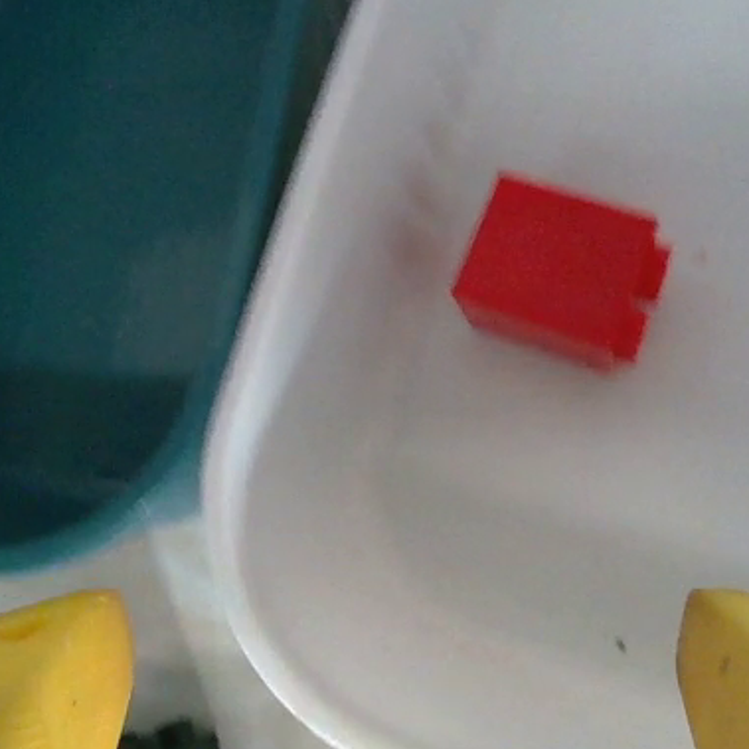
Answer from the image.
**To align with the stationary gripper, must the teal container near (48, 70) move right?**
Yes

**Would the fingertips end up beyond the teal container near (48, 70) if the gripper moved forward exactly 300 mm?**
Yes

